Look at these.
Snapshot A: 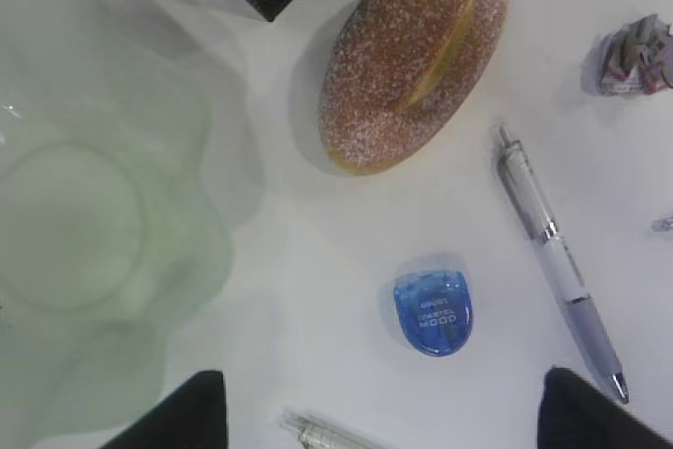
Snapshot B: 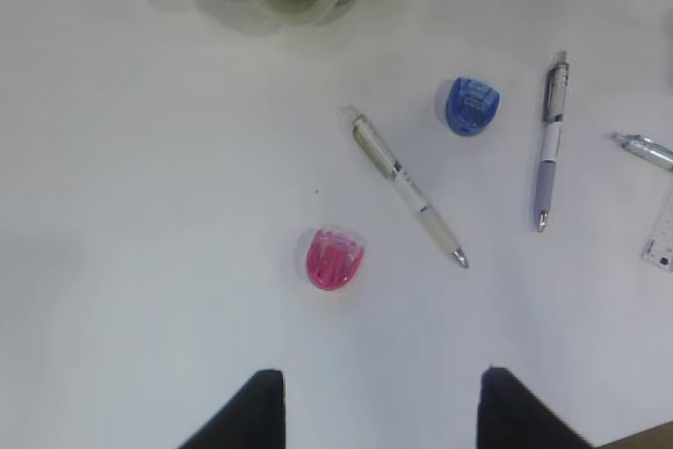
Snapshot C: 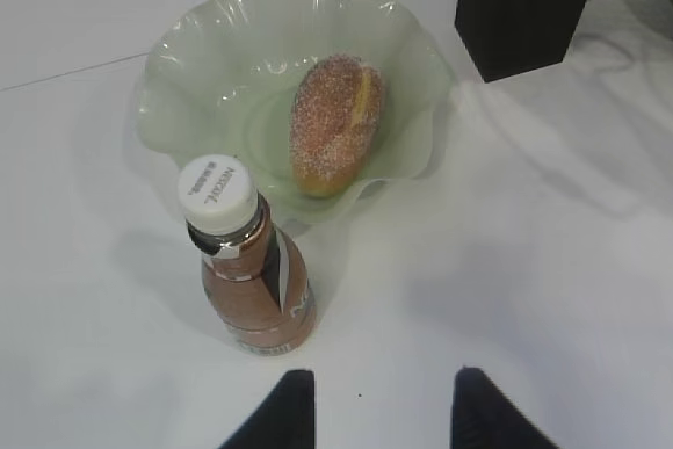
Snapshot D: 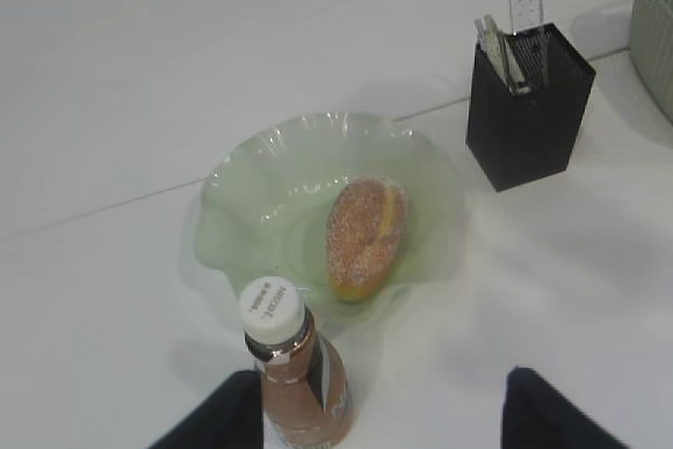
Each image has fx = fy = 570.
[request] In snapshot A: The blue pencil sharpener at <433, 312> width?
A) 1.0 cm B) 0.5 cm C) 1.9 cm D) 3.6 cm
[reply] D) 3.6 cm
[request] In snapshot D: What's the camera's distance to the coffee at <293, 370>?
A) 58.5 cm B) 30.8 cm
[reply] B) 30.8 cm
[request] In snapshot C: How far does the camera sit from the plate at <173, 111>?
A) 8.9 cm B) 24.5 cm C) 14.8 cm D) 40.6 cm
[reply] D) 40.6 cm
